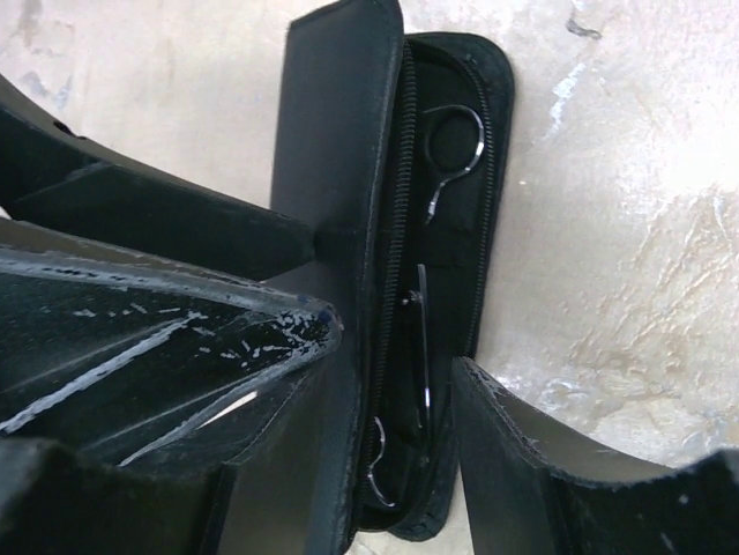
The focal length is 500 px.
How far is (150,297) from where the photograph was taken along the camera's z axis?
0.341ft

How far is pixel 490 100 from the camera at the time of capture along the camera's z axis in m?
0.18

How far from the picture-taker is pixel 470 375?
0.395 ft

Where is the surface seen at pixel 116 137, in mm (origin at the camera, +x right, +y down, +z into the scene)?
(-161, -89, 325)

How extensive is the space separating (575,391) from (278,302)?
121 millimetres

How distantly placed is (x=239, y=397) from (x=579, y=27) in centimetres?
16.0

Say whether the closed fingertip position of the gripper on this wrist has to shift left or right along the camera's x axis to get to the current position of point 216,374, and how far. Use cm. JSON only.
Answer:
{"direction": "left", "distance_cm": 4.1}

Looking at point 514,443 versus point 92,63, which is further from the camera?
point 92,63

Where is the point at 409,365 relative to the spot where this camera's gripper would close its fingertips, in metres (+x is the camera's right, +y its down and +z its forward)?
(0.012, 0.008, 0.059)

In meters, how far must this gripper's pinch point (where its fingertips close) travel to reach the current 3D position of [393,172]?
0.07

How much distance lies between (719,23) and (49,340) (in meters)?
0.20

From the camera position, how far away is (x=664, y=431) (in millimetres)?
163

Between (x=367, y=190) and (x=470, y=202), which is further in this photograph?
(x=470, y=202)

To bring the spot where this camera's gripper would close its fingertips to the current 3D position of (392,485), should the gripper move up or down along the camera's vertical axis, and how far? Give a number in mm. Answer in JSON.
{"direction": "down", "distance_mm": 62}

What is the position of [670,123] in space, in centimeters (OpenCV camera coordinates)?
(9.6, -4.9, 15.5)

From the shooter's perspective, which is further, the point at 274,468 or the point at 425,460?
the point at 425,460

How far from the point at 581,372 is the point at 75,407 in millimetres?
156

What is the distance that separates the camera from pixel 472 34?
7.25 inches

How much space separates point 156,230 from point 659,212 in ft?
0.53

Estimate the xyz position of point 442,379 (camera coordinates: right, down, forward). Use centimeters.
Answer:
(2.9, 4.1, 19.9)

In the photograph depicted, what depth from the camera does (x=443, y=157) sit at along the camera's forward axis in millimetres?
191

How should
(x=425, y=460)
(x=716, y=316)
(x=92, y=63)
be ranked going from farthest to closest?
(x=92, y=63) > (x=425, y=460) > (x=716, y=316)

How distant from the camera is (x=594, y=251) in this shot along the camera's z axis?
17.2 centimetres

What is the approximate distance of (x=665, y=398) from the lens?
6.40 inches

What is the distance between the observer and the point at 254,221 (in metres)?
0.16

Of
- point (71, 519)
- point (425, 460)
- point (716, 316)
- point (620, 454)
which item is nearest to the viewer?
point (71, 519)
